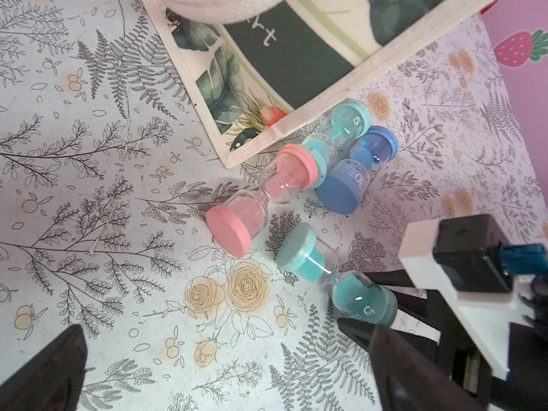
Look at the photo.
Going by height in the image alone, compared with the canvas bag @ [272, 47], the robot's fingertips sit lower.
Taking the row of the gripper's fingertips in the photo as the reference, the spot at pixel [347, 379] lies below it.
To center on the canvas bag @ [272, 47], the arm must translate right.
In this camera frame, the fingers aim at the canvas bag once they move up.
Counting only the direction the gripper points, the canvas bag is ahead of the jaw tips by 0.144 m.
